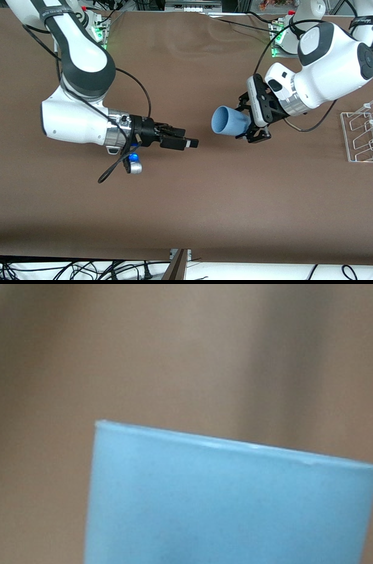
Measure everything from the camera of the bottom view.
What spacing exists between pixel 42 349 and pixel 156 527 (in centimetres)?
57.8

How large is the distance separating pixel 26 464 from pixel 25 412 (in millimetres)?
70

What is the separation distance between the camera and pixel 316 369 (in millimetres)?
590

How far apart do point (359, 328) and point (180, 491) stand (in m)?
0.589

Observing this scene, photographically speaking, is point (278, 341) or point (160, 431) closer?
point (160, 431)

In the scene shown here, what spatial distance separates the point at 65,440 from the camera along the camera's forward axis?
566 millimetres

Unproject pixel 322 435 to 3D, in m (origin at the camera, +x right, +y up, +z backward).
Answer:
(0.161, -0.013, -0.543)

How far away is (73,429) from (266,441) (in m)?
0.227

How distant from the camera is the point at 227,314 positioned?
64.9 centimetres

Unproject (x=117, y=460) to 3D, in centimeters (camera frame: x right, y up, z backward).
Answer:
(-1.4, -0.8, -10.3)

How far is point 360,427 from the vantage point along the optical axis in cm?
54.5

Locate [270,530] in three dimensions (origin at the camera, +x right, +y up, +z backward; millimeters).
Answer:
(17, -22, -94)

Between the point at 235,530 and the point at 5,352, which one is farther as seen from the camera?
the point at 5,352

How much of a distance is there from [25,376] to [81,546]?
23.7 centimetres

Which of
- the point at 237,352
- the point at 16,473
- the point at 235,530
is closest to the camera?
the point at 235,530

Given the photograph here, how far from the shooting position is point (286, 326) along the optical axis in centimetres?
62.9

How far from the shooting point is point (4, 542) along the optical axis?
507 millimetres

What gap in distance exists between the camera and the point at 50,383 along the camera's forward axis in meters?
0.609

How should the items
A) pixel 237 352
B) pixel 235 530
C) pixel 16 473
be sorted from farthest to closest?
pixel 237 352, pixel 16 473, pixel 235 530

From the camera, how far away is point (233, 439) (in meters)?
0.551

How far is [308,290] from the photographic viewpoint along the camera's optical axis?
65.7cm

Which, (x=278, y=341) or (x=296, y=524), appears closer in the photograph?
(x=296, y=524)

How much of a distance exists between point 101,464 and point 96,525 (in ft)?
0.048
